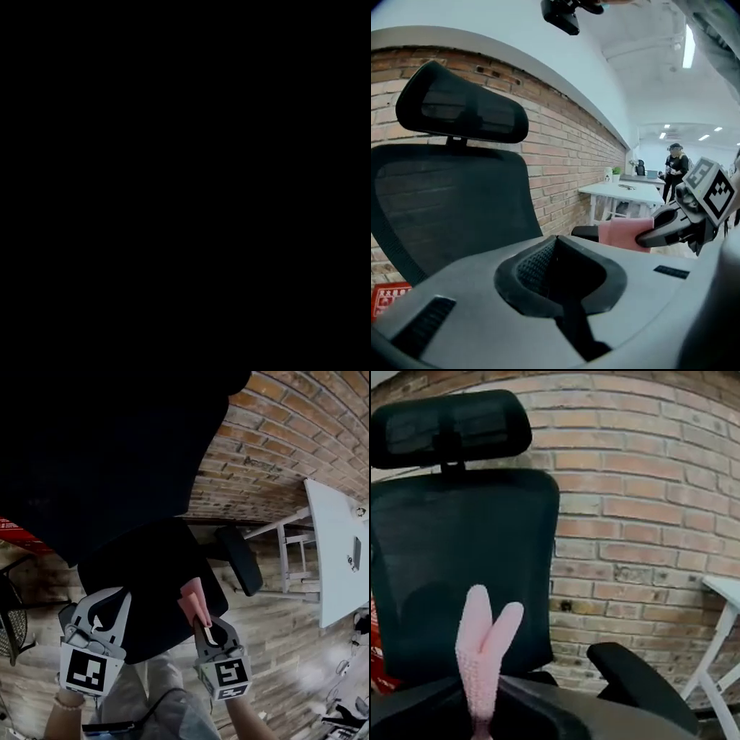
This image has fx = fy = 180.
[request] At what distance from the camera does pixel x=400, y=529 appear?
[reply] 34.8 cm.
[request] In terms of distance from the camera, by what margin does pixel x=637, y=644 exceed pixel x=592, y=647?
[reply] Roughly 30.1 cm.
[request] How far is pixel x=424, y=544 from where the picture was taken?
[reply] Pixel x=424, y=544 sits about 37.8 cm away.
